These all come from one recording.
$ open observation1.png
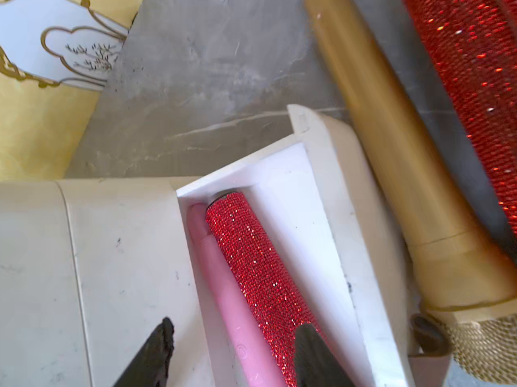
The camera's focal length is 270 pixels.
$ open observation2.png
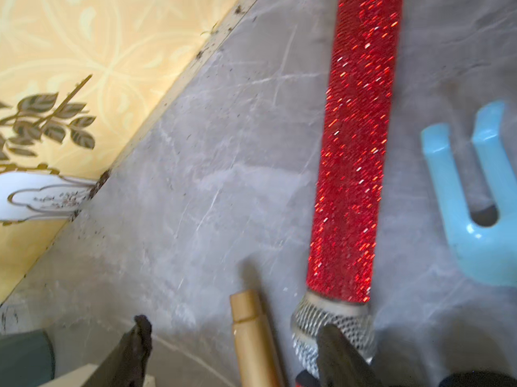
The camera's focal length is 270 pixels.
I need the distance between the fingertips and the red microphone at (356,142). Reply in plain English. About 0.125 m.
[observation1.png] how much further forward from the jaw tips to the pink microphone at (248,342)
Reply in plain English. 0.077 m or so.
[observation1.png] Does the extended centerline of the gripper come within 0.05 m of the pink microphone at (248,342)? No
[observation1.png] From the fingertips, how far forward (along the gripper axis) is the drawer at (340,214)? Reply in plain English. Something like 0.055 m.
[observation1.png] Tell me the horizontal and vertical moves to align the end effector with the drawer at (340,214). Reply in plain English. Shift 0.057 m right and 0.014 m up.
